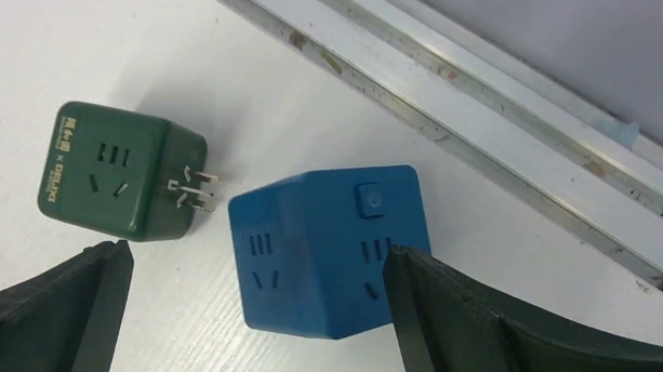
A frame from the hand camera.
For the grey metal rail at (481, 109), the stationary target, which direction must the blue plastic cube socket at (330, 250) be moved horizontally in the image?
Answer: Right.
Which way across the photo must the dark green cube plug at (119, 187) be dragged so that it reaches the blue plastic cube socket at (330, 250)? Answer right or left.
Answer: Right.
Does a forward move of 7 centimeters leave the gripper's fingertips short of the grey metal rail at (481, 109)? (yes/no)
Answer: Yes.
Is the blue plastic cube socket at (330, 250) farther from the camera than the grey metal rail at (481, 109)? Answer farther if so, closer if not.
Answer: Closer.
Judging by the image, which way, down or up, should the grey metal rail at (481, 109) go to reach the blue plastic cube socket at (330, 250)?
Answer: Down.
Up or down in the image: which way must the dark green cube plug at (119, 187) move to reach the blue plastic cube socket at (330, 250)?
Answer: Down.
